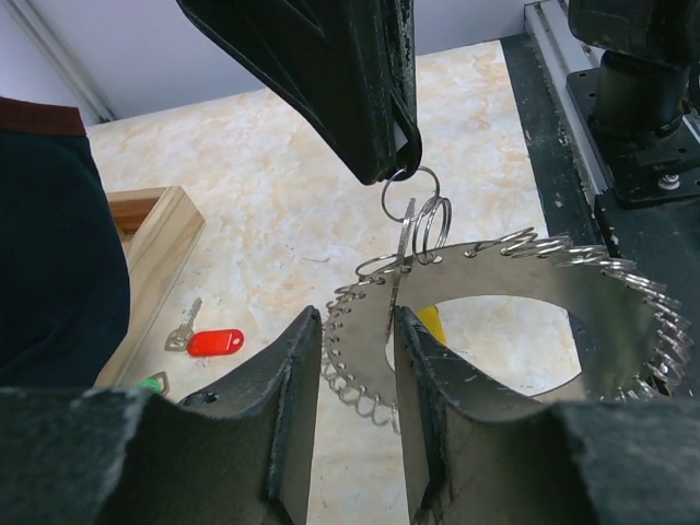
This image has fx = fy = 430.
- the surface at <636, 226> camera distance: 12.1 inches
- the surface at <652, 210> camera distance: 12.3 inches
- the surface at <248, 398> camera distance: 2.9 inches
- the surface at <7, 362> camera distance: 10.9 inches
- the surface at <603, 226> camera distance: 12.8 inches
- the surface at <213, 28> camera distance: 4.7 inches
